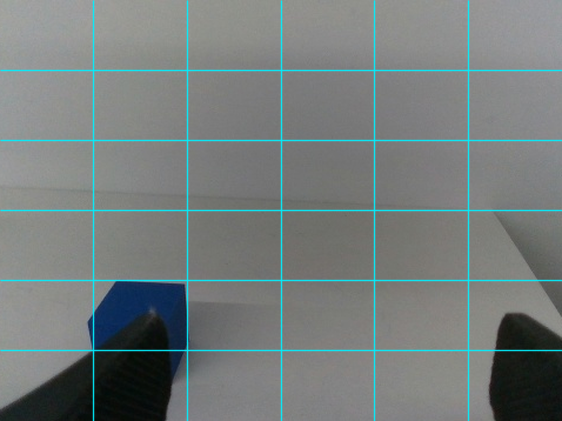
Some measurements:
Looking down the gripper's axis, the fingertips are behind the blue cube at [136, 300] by 22.6 cm.
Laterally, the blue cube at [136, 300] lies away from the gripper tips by 12.2 cm to the left.
